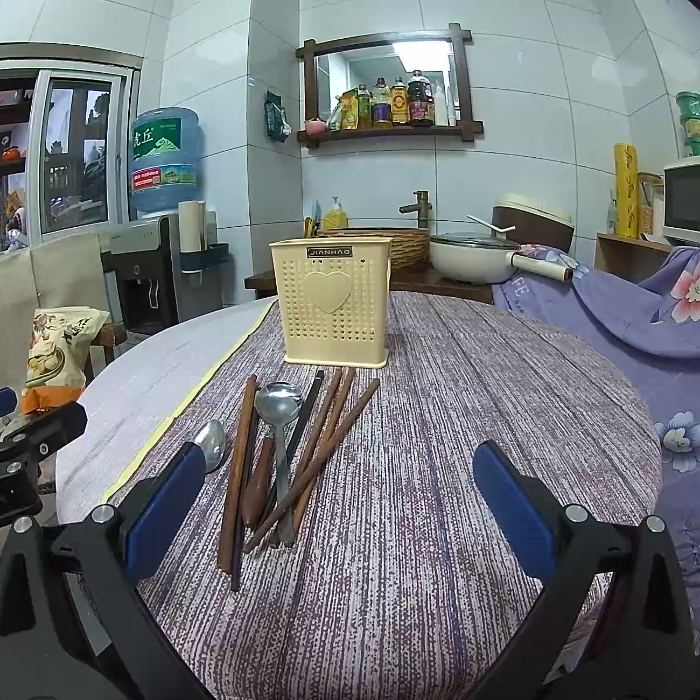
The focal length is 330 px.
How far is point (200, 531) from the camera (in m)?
0.181
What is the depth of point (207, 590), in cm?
14.0
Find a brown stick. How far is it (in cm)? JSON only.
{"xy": [309, 475], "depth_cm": 23.0}
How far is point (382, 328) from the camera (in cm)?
39.1
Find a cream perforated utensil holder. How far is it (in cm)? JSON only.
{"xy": [333, 282], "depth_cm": 37.6}
